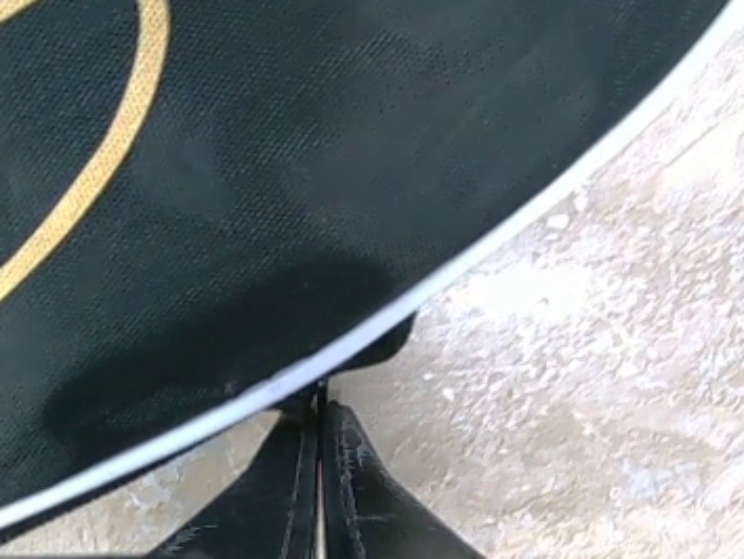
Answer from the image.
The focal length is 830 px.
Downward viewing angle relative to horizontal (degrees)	71 deg
